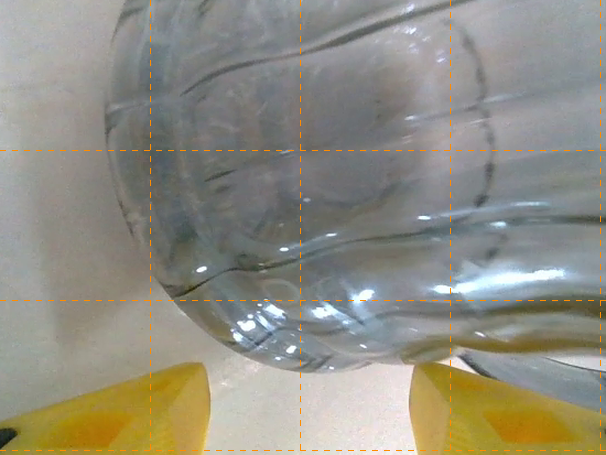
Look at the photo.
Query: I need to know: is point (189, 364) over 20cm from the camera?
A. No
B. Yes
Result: A
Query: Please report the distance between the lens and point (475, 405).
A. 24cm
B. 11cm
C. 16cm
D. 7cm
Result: D
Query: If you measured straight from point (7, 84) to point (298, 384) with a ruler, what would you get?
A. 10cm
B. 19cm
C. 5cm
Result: A
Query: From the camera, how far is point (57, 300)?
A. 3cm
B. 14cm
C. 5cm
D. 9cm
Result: D
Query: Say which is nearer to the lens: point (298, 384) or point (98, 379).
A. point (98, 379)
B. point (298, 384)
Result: A
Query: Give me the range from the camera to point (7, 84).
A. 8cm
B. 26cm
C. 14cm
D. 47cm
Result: A
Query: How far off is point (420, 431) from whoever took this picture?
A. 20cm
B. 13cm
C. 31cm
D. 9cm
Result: D
